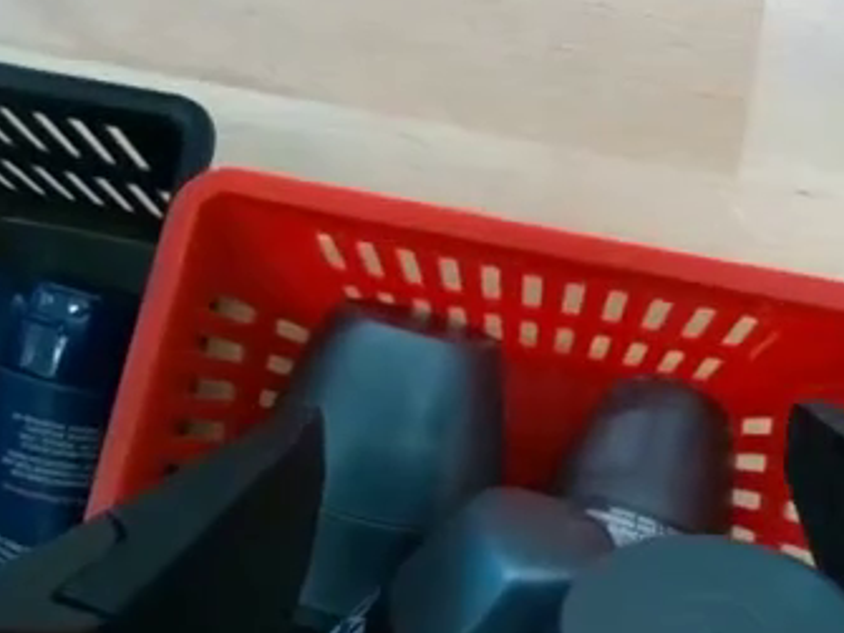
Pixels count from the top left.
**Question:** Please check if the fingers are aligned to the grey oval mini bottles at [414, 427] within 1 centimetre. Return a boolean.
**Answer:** false

